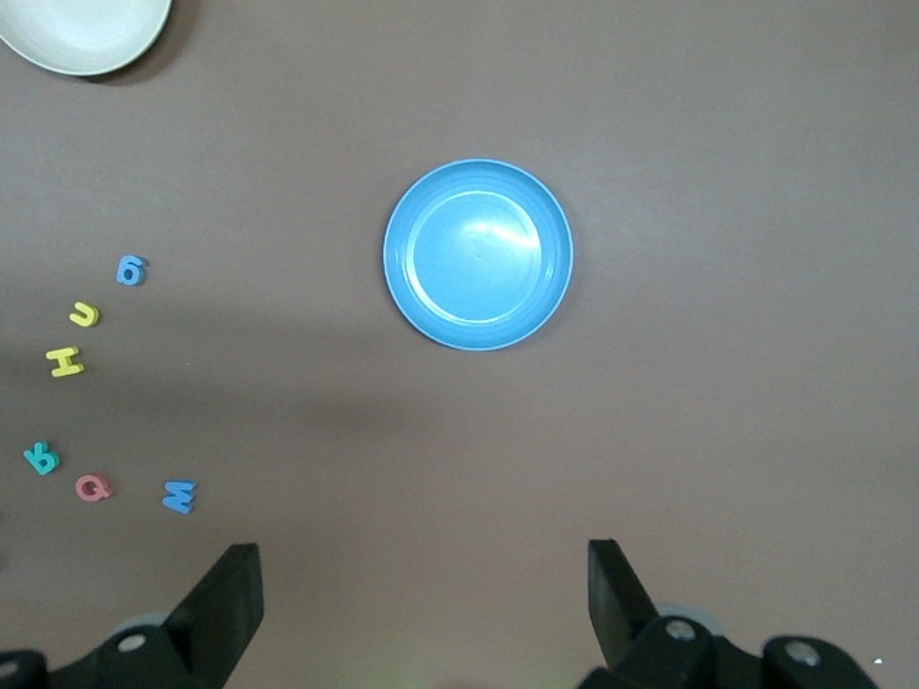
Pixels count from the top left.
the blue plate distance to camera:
59.5 centimeters
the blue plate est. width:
19.6 centimeters
